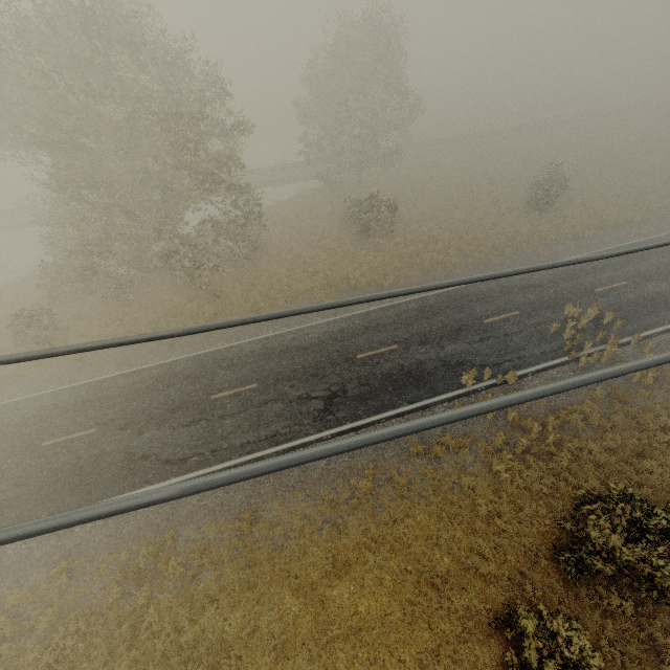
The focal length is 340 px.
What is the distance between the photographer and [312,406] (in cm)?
1524

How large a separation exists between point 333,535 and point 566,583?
7268 mm

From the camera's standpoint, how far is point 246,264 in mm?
25219

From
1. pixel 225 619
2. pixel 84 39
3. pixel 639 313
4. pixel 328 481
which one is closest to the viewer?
pixel 225 619

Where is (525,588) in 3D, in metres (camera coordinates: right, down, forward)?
(5.71, 7.63, 10.06)

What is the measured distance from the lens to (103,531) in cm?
1221

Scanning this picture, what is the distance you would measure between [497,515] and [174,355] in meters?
17.2

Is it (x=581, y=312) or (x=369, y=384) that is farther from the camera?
(x=581, y=312)

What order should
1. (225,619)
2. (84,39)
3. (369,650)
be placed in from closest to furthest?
(369,650)
(225,619)
(84,39)

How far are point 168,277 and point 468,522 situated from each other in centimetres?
2455

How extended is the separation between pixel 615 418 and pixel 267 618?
1474cm

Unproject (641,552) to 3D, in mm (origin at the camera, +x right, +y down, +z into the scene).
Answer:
(7584, 5380, 8297)

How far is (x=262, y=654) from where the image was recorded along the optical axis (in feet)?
31.4

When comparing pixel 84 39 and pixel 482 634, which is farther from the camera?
pixel 84 39

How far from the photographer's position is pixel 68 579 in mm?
11172

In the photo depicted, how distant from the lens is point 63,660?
9.52 metres

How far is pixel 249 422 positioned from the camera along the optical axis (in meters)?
14.9

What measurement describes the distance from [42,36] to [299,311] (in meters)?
19.8

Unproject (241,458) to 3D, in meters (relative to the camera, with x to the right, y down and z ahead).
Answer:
(-3.84, 5.04, 13.73)

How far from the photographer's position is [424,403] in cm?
1498

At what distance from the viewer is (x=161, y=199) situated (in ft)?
68.4

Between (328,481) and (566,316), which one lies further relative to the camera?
(566,316)
